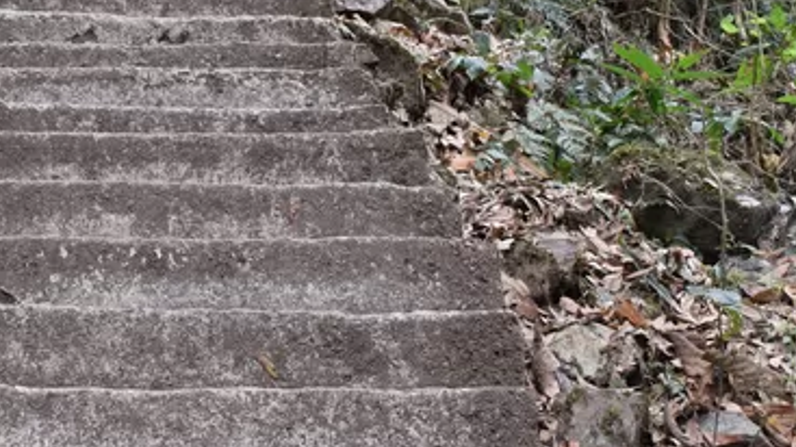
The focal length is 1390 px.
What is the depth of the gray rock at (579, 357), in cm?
395.1
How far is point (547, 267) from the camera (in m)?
4.332
